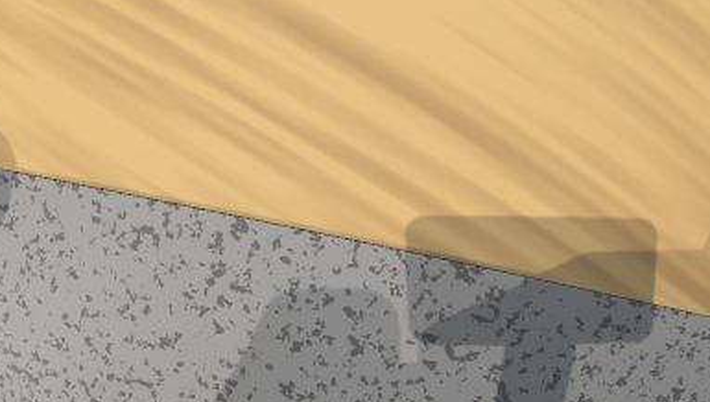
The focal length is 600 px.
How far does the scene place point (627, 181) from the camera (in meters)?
0.114

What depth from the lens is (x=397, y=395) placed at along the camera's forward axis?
0.407 feet

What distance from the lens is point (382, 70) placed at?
0.378 feet

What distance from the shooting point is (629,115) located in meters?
0.111

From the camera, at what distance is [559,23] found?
110 millimetres
